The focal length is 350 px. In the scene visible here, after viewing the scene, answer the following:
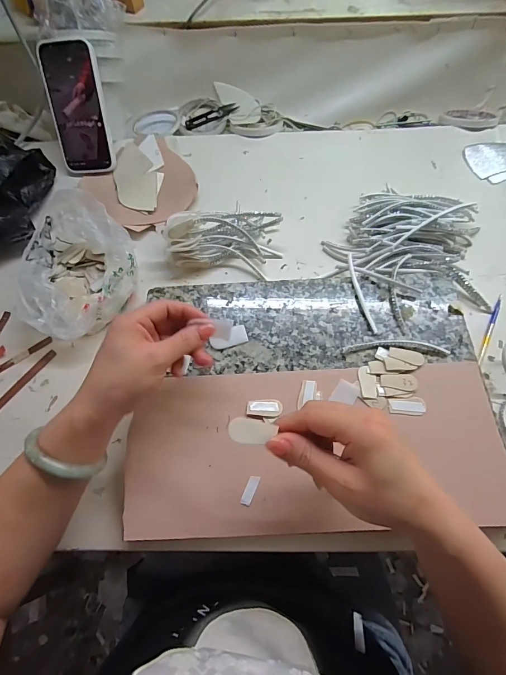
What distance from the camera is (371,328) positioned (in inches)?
15.85

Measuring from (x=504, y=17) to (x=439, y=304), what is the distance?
1.635 feet

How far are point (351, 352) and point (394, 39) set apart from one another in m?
0.543

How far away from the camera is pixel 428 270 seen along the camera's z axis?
436 millimetres

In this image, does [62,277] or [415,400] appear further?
[62,277]

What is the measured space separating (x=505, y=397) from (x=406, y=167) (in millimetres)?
362

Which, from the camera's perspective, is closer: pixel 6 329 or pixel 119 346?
pixel 119 346

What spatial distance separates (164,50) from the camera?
583 mm

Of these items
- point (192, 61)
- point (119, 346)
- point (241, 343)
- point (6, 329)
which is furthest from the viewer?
point (192, 61)

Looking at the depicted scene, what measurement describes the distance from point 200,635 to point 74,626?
2.895ft

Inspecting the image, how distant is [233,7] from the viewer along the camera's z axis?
57.0 cm

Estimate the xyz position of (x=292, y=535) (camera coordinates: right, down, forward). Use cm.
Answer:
(3.8, 18.8, 32.9)

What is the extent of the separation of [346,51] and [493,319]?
1.620 ft

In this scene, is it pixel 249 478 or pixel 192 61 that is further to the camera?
pixel 192 61

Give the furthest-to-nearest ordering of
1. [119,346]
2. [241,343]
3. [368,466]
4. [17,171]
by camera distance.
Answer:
1. [17,171]
2. [241,343]
3. [119,346]
4. [368,466]

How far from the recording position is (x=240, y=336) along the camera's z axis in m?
0.404

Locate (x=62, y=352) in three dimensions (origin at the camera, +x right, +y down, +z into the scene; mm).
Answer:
(-241, 19, 437)

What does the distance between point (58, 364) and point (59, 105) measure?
0.397m

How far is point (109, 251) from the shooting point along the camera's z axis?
1.421 ft

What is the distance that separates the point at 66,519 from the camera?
0.313 m

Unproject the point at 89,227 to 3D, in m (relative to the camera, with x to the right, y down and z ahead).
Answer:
(-0.206, -0.139, 0.435)

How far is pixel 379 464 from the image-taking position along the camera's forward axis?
0.221 metres

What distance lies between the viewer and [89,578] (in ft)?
3.058
